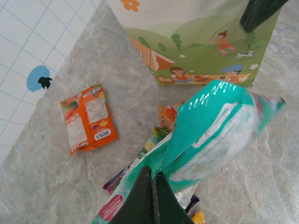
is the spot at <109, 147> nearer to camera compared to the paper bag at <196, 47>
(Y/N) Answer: N.
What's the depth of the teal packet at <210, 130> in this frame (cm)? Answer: 9.0 cm.
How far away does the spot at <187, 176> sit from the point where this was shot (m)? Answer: 0.107 m.
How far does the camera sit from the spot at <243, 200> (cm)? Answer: 32.1 cm.
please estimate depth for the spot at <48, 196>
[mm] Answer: 463 mm.
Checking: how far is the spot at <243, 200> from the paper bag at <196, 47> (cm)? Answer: 27.5 cm.
